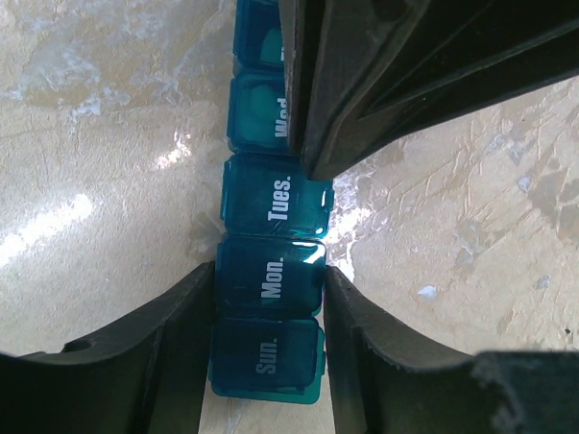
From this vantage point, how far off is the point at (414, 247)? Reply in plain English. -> 17.5 cm, roughly.
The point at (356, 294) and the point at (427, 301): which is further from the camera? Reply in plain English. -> Looks like the point at (427, 301).
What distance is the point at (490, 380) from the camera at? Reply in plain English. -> That's 3.5 cm.
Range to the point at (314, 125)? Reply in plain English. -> The depth is 8.8 cm.
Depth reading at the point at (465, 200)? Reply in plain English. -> 18.1 cm, roughly.
